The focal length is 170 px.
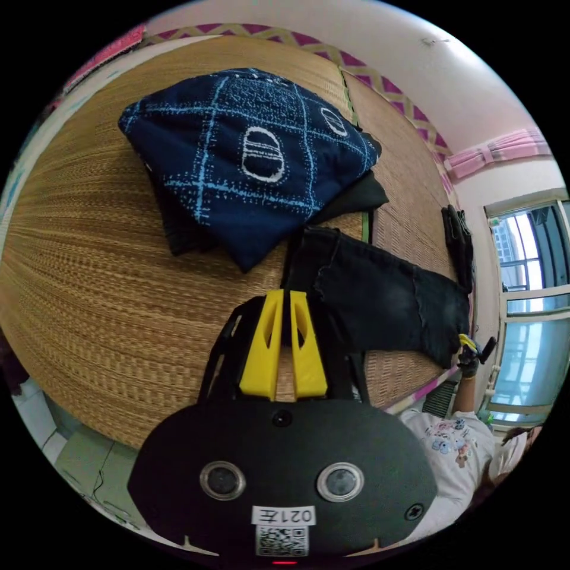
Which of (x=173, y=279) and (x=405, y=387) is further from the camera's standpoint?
(x=405, y=387)

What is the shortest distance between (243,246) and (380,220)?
0.988 feet

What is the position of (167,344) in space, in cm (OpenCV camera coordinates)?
(-12.6, 5.7, 14.3)

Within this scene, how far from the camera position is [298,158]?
149 mm

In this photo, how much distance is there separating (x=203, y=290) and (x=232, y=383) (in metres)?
0.126

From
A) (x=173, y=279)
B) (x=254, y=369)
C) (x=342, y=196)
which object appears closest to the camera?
(x=254, y=369)

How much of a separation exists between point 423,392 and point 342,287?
1.715ft

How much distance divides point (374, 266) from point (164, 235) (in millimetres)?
297

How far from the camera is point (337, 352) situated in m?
0.075

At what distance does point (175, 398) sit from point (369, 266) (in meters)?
0.318

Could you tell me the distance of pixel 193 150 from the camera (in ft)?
0.338

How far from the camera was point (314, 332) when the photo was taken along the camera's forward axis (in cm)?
8.6

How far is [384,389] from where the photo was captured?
28.2 cm

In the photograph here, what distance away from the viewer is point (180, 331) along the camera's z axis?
150 millimetres

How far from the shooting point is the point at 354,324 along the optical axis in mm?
231

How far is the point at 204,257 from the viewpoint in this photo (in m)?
0.164

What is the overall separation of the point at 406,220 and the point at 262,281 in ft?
1.376

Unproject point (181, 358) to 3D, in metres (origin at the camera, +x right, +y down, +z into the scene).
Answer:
(-0.112, 0.072, 0.147)

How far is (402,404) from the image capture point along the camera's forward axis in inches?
12.90

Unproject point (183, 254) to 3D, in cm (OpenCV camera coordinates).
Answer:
(-11.1, -3.7, 15.6)

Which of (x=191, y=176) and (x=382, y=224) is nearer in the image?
(x=191, y=176)

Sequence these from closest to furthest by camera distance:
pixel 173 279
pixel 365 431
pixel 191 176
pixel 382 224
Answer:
pixel 365 431 < pixel 191 176 < pixel 173 279 < pixel 382 224
